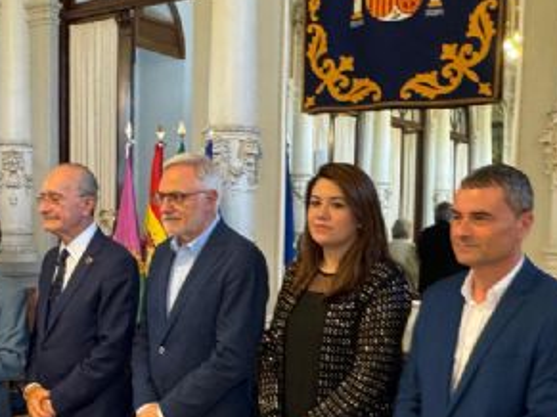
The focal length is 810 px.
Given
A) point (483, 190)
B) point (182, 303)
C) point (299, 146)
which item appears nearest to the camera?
point (483, 190)

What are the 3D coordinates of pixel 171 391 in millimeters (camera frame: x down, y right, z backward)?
(484, -284, -2092)

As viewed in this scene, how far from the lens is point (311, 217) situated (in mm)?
1936

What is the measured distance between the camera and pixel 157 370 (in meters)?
2.16

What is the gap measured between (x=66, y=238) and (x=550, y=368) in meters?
1.43

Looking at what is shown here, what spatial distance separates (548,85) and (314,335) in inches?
121

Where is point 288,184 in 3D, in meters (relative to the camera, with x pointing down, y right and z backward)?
(-0.15, 0.06, -5.36)

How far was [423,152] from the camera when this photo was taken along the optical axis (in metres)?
5.06

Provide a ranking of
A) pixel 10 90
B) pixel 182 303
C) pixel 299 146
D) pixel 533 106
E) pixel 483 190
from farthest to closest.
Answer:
pixel 10 90, pixel 299 146, pixel 533 106, pixel 182 303, pixel 483 190

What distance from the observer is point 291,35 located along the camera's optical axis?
5.31 meters

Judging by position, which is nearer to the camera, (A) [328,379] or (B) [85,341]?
(A) [328,379]

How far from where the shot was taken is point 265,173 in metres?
5.38

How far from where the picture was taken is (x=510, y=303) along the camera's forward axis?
1.65 metres

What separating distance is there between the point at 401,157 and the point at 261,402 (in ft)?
11.2

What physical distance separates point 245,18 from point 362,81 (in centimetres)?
94

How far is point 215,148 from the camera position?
17.2 feet

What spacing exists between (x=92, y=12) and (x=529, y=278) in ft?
17.8

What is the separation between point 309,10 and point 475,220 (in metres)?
3.56

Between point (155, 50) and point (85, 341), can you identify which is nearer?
point (85, 341)

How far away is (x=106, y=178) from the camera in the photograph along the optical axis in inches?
254

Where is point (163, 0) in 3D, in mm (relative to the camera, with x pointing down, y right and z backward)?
(-1542, -866, -6139)

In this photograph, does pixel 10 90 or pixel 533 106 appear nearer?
pixel 533 106

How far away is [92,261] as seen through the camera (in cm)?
233
